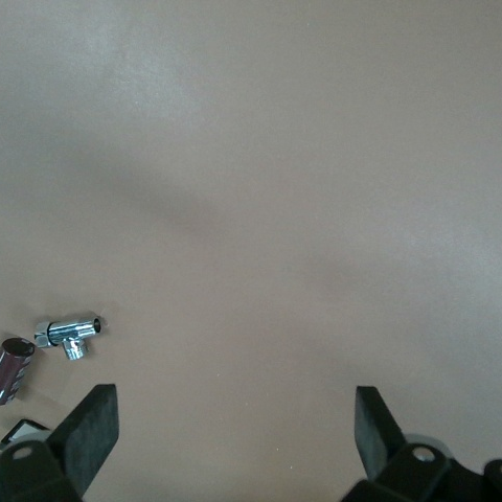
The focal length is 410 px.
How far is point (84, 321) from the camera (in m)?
0.385
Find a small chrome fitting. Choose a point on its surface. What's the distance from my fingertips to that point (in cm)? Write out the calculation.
Where the fingertips would meet: pixel (236, 408), depth ~ 16.4 cm
Small chrome fitting: pixel (68, 334), depth ~ 38.3 cm
Forward = object depth - fingertip depth = 38.3 - 16.4 = 21.9 cm
Right of the fingertips ~ -17.3 cm
Down from the fingertips ~ 1.2 cm
Straight-line distance = sqrt(forward**2 + right**2 + down**2) = sqrt(21.9**2 + (-17.3)**2 + 1.2**2) = 27.9 cm
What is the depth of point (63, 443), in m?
0.114
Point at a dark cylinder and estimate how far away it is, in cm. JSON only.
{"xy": [15, 355], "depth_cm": 38.5}
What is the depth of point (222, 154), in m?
0.363
